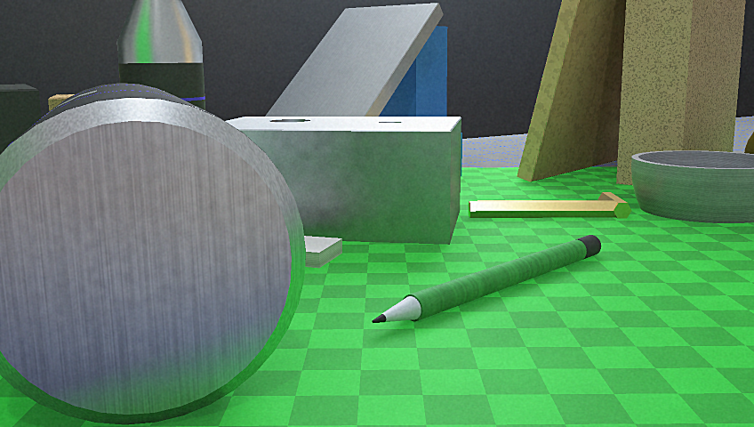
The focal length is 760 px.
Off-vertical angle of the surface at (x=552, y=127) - 14°
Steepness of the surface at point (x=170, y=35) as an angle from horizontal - 66°
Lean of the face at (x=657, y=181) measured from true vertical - 6°
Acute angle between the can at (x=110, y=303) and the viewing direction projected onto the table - 19°
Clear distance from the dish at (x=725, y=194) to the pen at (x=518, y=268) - 7.9 cm
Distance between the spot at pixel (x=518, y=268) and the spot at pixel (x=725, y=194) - 14.0 cm
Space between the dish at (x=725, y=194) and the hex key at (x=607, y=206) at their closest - 0.9 cm
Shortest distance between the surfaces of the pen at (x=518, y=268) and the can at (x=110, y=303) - 3.2 cm
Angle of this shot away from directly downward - 79°
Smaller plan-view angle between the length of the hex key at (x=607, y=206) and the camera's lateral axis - 2°
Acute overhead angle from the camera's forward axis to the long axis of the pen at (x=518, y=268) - 45°
